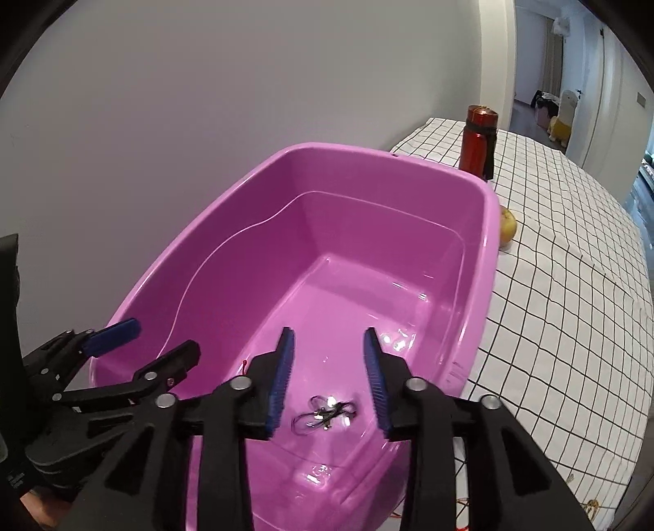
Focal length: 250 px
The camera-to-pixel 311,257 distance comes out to fifteen inches.
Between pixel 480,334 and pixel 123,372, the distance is twelve inches.
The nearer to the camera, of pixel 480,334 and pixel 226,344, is pixel 480,334.
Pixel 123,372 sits seven inches from the camera.
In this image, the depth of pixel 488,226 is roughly six inches.
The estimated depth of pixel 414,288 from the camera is thirteen inches.
